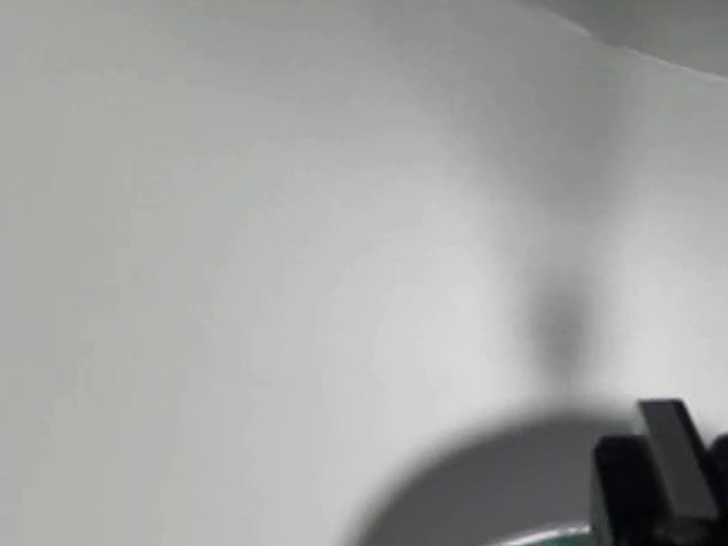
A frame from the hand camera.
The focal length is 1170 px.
[INFO] line length point (125, 377) to point (217, 362) (m): 0.029
[INFO] point (338, 21) depth (m): 0.335
[INFO] point (217, 151) depth (m): 0.350
[INFO] point (575, 60) depth from viewpoint (m): 0.333
[INFO] point (575, 60) distance from point (196, 62) (m): 0.107
[INFO] point (196, 62) range from camera (m): 0.342
[INFO] direct distance point (24, 413)–point (338, 21) (m): 0.159
